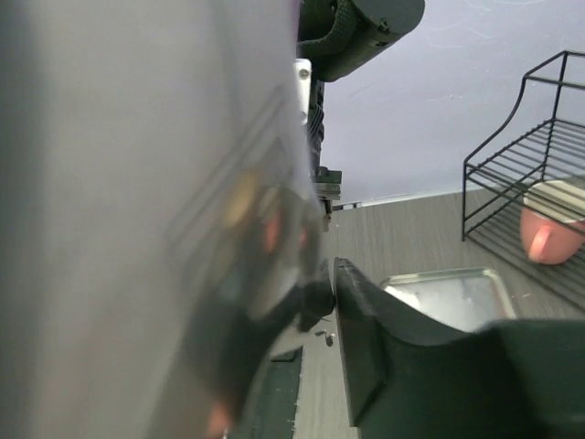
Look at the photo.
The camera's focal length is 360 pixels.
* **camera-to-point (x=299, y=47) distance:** 174 mm
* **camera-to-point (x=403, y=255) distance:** 633 mm
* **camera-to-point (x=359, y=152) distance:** 746 mm
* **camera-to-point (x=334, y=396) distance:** 496 mm
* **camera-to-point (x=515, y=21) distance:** 547 mm
